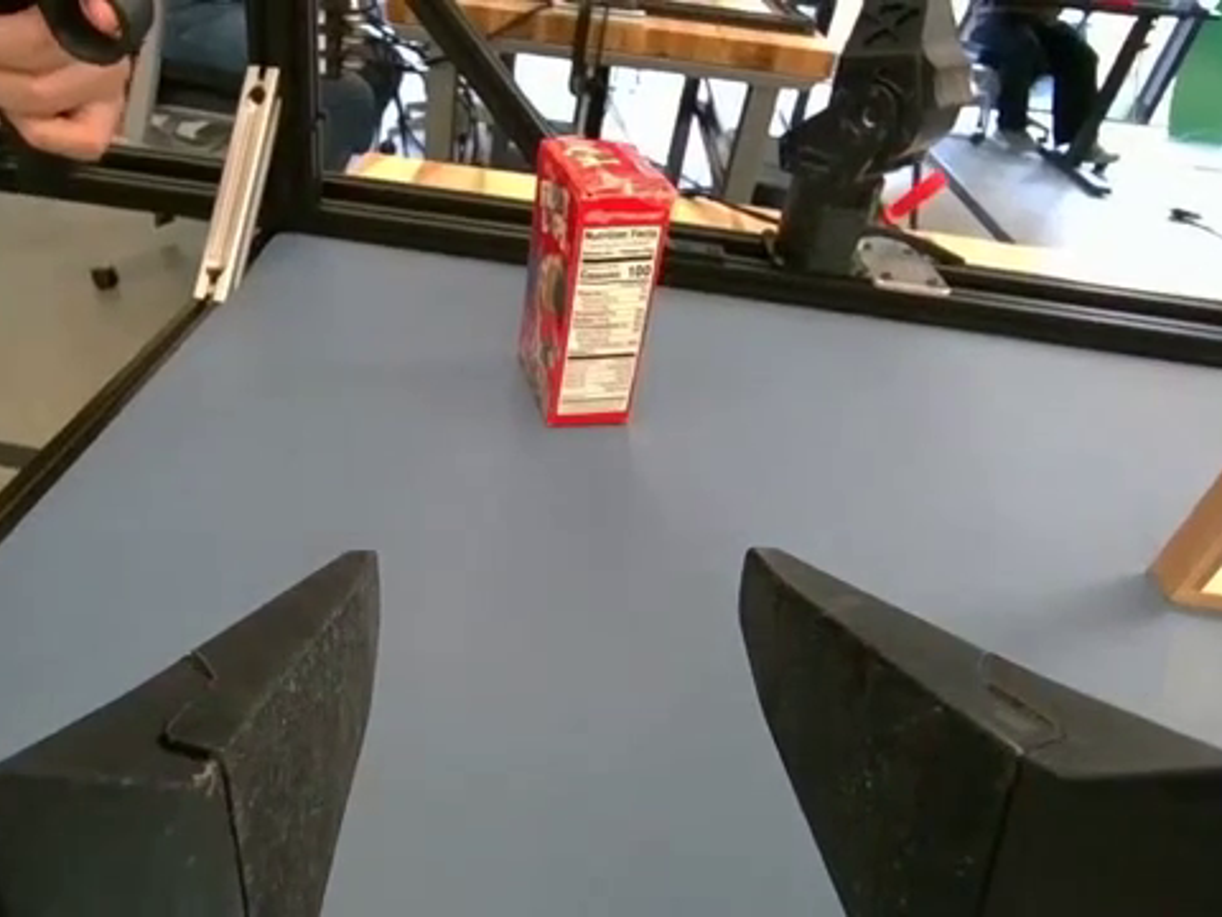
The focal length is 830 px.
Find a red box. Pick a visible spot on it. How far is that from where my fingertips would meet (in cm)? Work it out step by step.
Where the fingertips would meet: pixel (582, 593), depth: about 10.9 cm
Red box: pixel (604, 194), depth: about 34.4 cm
Ahead = object depth - fingertip depth = 34.4 - 10.9 = 23.5 cm
Right of the fingertips: about 3.2 cm
Down from the fingertips: about -12.6 cm
Total distance = sqrt(ahead^2 + right^2 + down^2) = sqrt(23.5^2 + 3.2^2 + (-12.6)^2) = 26.9 cm
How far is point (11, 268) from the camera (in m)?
2.324
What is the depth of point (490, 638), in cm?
30.2
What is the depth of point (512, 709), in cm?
27.8
